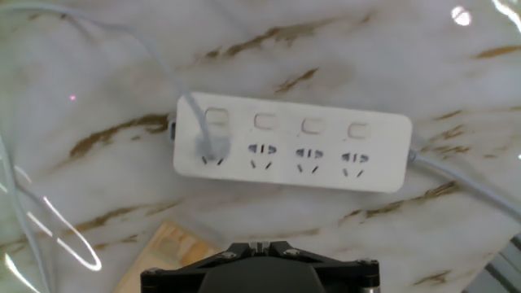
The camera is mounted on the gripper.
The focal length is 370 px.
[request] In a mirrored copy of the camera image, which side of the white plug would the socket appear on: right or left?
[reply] left
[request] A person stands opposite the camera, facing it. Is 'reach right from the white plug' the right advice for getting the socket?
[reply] no
